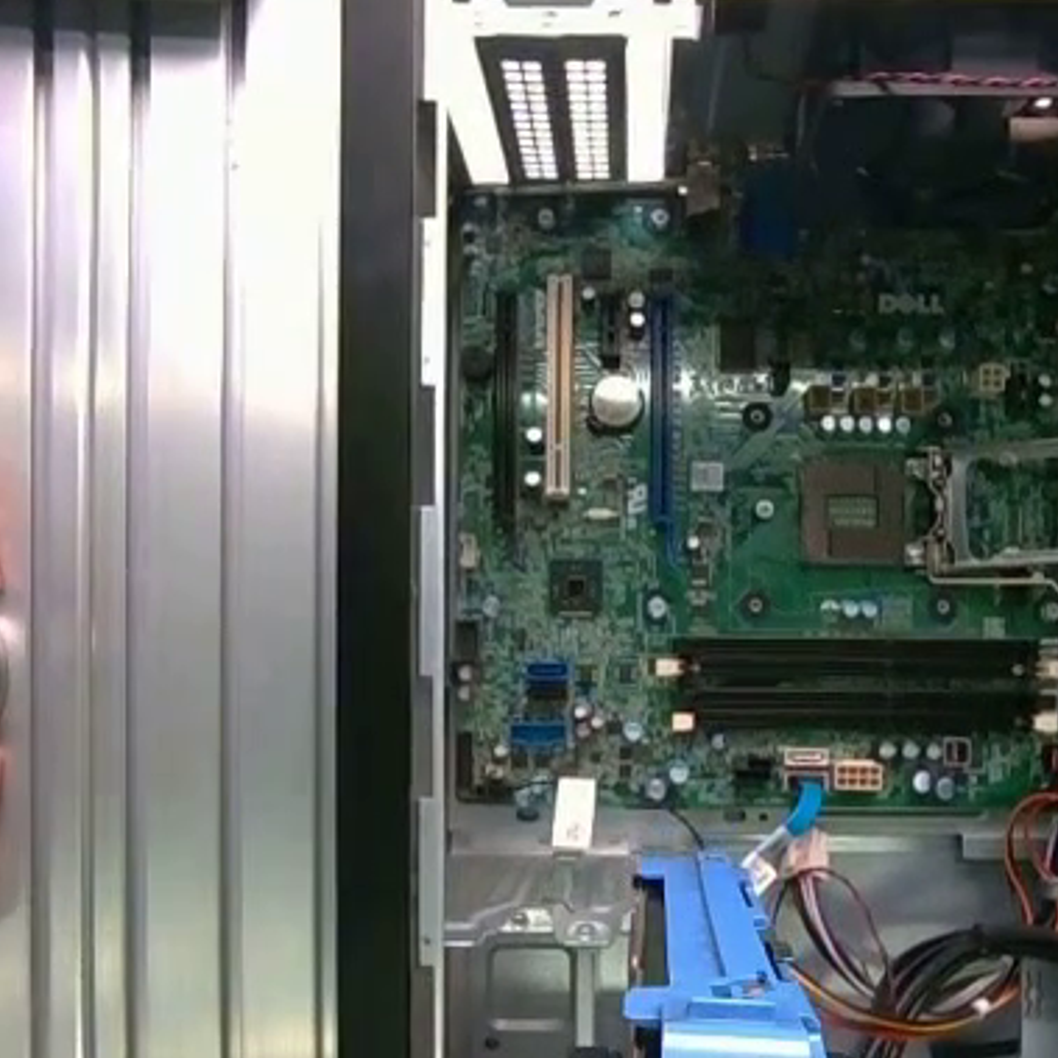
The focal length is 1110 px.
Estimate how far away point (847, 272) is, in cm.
43.6
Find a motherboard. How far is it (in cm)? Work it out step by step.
Location: (783, 515)
Edge pixels: (780, 261), (780, 802)
Size in pixels = 802 − 261 = 541 px
True size ≈ 21.4 cm
Depth = focal length × true size ÷ size in pixels = 1110 × 21.4 ÷ 541 = 43.9 cm
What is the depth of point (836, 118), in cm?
31.5
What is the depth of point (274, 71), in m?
0.454
